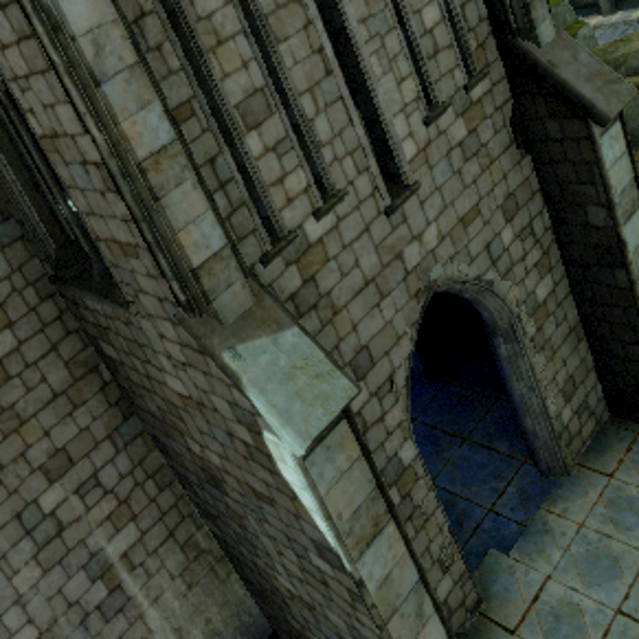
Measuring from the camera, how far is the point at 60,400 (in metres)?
10.2

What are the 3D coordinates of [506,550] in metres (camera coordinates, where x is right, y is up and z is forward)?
(2.84, -3.56, 13.08)

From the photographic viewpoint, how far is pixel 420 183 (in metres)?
9.76

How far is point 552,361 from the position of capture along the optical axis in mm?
12949

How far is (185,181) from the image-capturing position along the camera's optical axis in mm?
6615

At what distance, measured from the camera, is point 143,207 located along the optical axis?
21.3 feet

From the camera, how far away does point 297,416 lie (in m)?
7.28

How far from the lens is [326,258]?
887cm

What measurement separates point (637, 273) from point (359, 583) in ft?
22.5

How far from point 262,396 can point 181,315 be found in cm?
113

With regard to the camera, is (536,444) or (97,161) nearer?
(97,161)

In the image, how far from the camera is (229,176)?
7.60 meters

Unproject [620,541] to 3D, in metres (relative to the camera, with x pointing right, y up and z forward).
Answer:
(4.41, -3.20, 12.67)

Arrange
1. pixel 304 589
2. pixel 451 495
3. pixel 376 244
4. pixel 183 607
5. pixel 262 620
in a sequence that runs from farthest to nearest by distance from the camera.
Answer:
1. pixel 451 495
2. pixel 262 620
3. pixel 183 607
4. pixel 304 589
5. pixel 376 244

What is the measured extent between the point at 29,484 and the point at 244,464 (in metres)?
3.49

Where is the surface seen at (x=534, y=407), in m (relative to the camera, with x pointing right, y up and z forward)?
(3.41, -1.30, 13.02)

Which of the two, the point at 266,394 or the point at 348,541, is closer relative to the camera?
the point at 266,394

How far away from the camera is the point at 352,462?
26.8 ft

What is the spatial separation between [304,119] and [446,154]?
278 centimetres

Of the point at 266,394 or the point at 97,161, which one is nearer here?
the point at 97,161

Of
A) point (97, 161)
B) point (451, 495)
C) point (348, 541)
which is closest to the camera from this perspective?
point (97, 161)

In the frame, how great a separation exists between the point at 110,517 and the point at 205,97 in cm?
669

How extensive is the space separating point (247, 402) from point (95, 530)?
4744 mm
